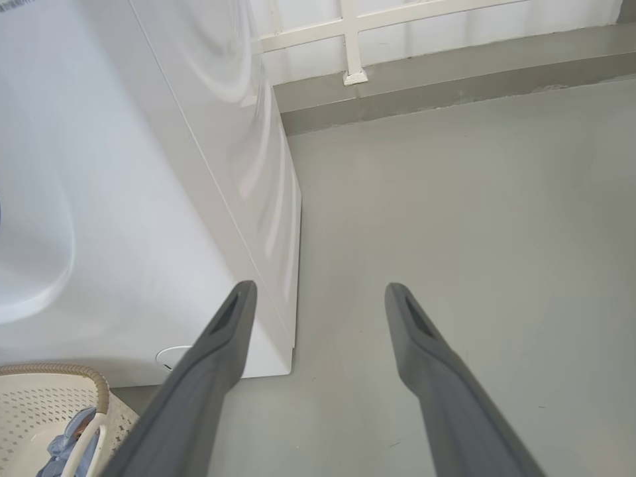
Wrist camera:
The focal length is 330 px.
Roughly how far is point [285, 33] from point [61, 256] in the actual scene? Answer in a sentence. The segment joining point [285, 33] and point [61, 256] has a length of 32.1 inches.
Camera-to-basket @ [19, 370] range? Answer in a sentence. The camera is separated from the basket @ [19, 370] by 15.0 inches.
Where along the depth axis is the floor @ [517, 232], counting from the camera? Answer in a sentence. The estimated depth of the floor @ [517, 232] from the camera is 21.0 inches.
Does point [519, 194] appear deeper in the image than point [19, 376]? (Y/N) Y
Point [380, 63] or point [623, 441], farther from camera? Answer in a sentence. Of the pair point [380, 63] and point [623, 441], the one farther out is point [380, 63].
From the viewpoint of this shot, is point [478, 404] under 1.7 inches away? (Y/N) N
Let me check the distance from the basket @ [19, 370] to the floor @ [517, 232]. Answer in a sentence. The estimated distance from the floor @ [517, 232] to the basket @ [19, 370] is 28.8 inches.
